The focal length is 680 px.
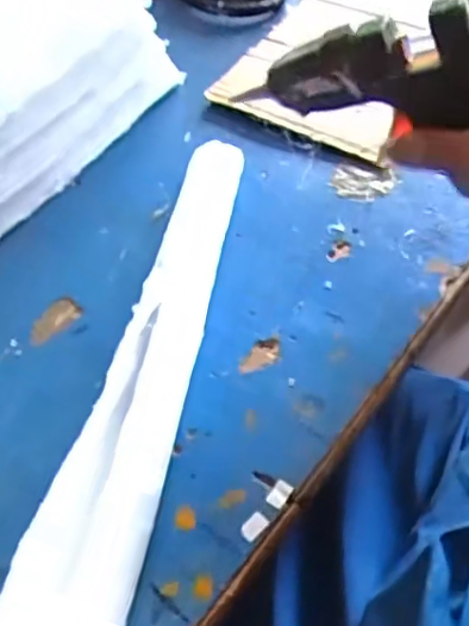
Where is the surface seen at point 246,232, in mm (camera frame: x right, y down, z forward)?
(9, -49, 421)

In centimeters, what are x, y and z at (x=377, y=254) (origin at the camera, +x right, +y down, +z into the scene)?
(8.5, -3.5, 39.8)

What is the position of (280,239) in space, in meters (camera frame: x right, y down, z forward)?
(0.029, -0.045, 0.417)

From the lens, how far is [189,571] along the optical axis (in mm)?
307

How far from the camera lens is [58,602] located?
0.279 m

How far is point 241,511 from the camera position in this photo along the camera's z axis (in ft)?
1.048

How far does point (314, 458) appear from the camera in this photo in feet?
1.084

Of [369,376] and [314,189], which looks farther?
[314,189]

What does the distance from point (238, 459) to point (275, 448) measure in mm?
19

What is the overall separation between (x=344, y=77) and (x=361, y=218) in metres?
0.109

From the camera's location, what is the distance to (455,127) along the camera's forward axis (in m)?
0.325

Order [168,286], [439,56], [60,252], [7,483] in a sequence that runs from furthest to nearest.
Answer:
[60,252], [168,286], [7,483], [439,56]

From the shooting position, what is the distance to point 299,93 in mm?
343

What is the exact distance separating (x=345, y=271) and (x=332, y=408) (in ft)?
0.296

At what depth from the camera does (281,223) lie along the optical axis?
42.3 centimetres

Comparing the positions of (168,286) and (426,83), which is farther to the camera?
(168,286)

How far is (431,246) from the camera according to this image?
39.5 cm

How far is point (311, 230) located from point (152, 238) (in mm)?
97

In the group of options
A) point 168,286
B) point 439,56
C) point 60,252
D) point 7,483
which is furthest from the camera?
point 60,252

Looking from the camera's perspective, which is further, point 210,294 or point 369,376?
point 210,294

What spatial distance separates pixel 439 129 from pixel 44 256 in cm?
24.5

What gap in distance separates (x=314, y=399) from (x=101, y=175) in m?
0.226

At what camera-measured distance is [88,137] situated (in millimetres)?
464
